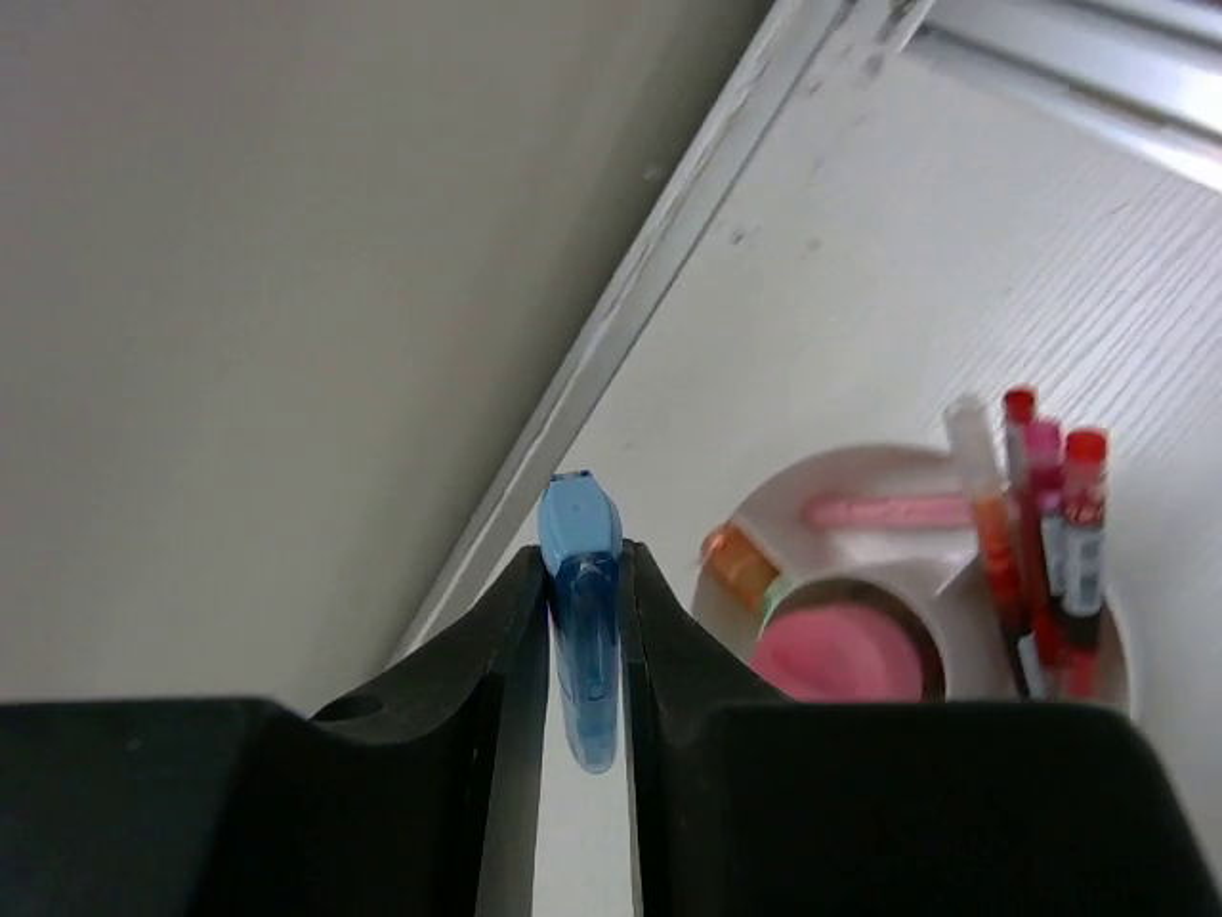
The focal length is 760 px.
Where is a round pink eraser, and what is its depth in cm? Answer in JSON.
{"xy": [833, 654], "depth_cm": 20.1}
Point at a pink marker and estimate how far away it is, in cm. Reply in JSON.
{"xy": [919, 511], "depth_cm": 28.8}
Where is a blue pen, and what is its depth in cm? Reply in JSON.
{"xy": [579, 516], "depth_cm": 13.3}
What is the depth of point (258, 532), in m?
0.429
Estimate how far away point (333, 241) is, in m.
0.349
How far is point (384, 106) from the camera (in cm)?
32.5
